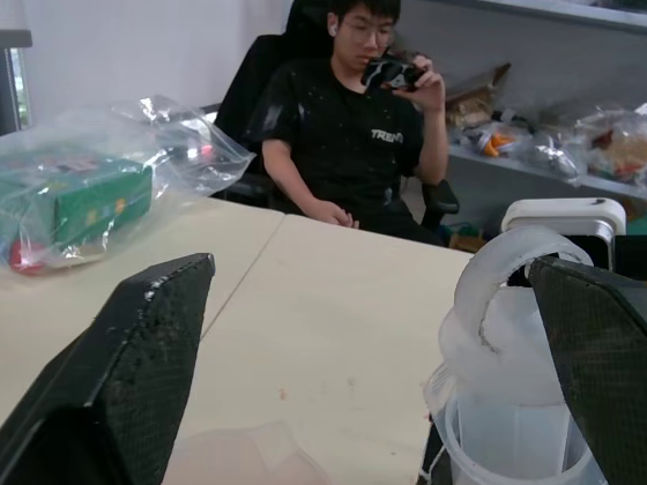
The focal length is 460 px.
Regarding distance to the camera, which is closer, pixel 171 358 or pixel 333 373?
pixel 171 358

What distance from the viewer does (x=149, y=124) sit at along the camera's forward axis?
0.65 m

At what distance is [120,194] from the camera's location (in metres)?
0.54

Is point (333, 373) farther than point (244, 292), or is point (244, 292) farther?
point (244, 292)

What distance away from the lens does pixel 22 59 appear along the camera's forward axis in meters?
0.84

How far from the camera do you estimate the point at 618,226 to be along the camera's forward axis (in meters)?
0.17

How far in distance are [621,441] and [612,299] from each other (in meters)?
0.02

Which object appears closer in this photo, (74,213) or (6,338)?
(6,338)

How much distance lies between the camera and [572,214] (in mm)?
167

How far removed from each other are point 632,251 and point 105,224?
0.51m

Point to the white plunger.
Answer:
(512, 303)

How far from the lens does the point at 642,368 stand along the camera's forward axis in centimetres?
6.7

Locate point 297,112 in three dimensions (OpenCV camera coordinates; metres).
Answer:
(-0.064, -0.320, 1.113)

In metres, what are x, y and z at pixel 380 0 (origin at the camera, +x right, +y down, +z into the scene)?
(0.126, -0.534, 0.985)

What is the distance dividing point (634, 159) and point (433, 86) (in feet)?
2.68

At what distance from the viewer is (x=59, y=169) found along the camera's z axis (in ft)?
1.65

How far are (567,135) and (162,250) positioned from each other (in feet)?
4.61

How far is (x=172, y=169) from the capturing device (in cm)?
64.1
